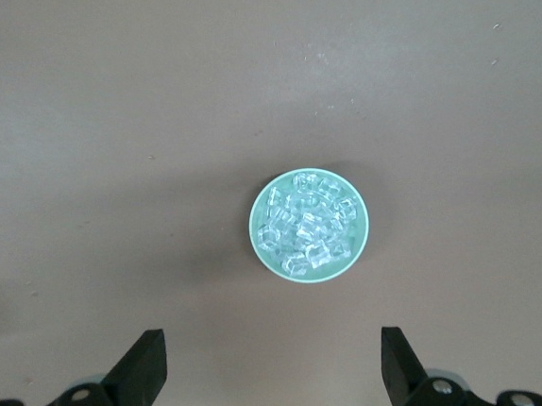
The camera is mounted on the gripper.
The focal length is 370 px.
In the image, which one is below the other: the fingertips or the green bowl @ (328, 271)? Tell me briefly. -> In the image, the fingertips are below the green bowl @ (328, 271).
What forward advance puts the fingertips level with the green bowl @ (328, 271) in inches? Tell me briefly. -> Looks like 10.2 inches.
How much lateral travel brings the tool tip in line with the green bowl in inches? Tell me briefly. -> For the green bowl: 1.9 inches to the right.
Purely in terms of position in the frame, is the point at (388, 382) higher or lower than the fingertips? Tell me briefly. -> In the frame, the point at (388, 382) appears lower than the fingertips.
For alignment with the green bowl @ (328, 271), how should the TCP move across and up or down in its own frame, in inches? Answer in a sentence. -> Move the gripper 1.9 inches to the right and 2.0 inches down.
